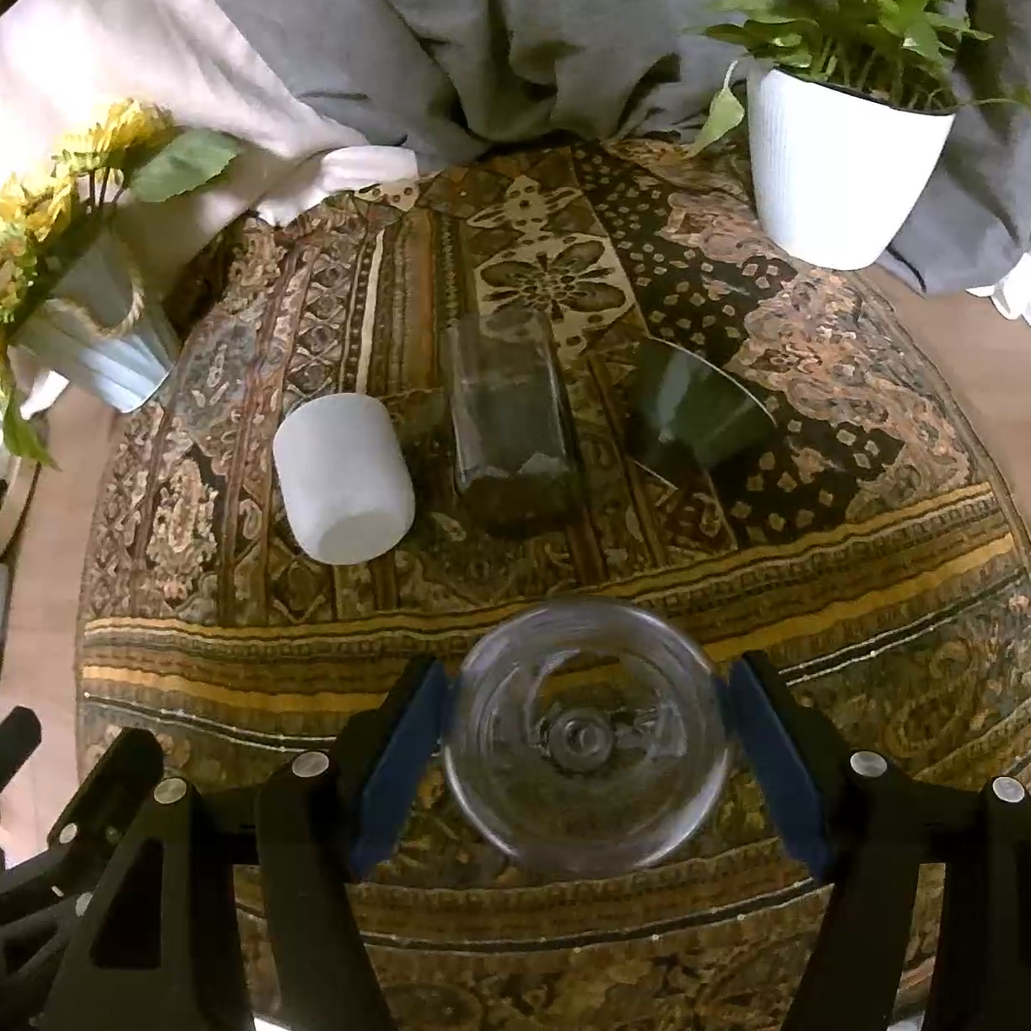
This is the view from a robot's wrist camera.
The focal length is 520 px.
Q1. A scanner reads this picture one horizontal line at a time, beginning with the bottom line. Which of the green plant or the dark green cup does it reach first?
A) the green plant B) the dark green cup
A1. B) the dark green cup

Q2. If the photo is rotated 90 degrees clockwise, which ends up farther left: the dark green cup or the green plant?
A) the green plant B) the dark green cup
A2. B) the dark green cup

